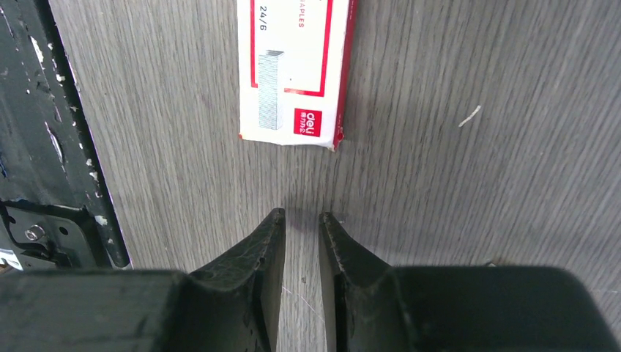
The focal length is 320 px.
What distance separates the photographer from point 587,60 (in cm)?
9.8

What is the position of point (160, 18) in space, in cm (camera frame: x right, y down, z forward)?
(-5.8, -6.4, 12.5)

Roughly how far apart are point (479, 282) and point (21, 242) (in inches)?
10.80

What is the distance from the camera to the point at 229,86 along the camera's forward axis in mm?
132

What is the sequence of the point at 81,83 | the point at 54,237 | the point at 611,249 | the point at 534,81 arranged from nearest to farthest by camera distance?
the point at 534,81 < the point at 611,249 < the point at 81,83 < the point at 54,237

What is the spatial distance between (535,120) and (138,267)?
22.8 centimetres

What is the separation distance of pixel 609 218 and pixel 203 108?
0.551 ft

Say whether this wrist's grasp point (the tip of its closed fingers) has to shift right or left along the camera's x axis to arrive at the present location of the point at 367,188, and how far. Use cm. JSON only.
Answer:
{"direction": "right", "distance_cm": 3.0}

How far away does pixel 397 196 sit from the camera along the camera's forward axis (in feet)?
0.448

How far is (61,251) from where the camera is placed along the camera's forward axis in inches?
8.01

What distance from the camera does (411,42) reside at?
0.353 ft

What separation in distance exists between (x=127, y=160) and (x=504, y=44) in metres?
0.174

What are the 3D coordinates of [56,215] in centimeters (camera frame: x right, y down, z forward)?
(-15.0, 2.1, 18.8)

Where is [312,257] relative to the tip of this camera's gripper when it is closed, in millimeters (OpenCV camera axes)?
(6, 22, 16)

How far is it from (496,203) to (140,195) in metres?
0.176

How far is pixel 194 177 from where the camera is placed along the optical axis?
0.159m

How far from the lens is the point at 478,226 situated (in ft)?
0.439

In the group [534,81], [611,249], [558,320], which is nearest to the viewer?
[558,320]

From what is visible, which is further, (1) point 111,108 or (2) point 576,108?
(1) point 111,108

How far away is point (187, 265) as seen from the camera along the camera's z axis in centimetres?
19.4

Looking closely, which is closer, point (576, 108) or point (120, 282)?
point (120, 282)

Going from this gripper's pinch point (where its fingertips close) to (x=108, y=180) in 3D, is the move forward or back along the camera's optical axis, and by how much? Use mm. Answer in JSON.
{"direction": "forward", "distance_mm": 26}

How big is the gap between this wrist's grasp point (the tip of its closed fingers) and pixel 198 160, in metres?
0.057

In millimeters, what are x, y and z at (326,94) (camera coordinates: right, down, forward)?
(7, -29, 107)

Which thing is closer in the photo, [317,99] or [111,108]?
[317,99]

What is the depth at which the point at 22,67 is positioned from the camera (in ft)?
0.499

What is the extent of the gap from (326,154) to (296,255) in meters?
0.061
